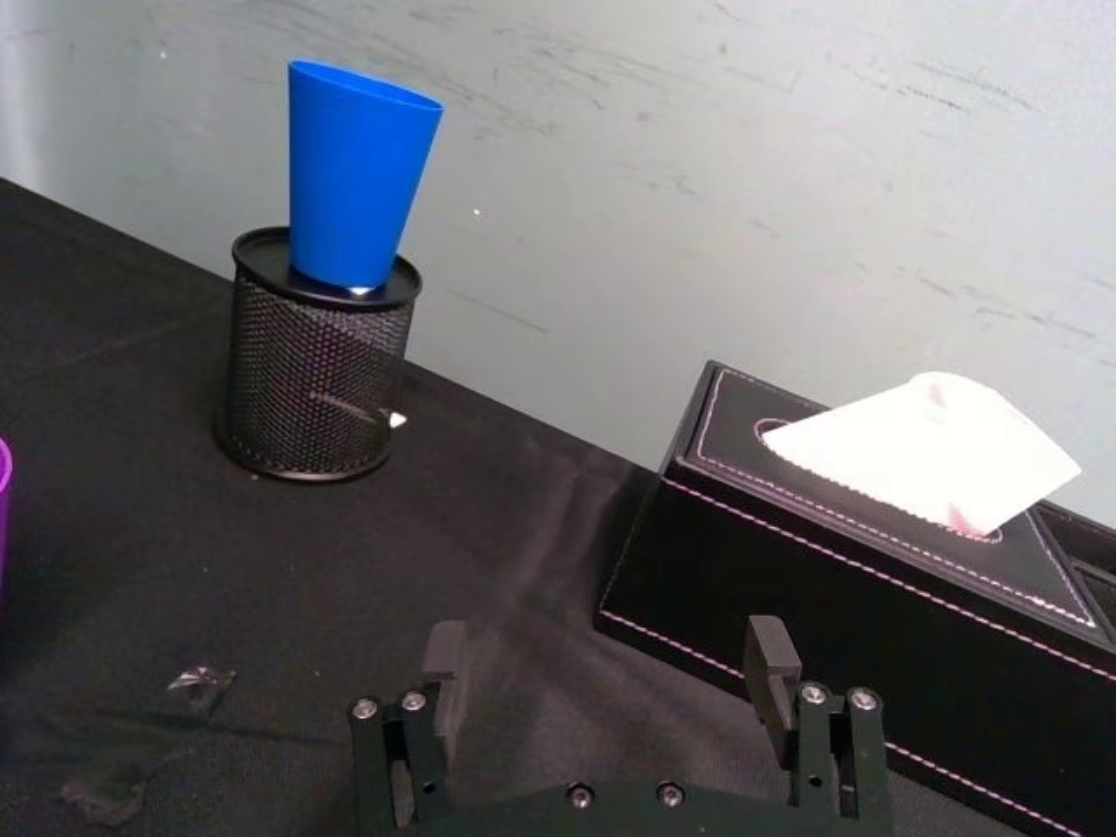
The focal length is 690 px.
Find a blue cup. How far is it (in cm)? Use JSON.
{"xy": [361, 131], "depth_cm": 26.4}
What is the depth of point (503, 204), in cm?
68.7
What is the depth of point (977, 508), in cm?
28.7
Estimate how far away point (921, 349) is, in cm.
60.5
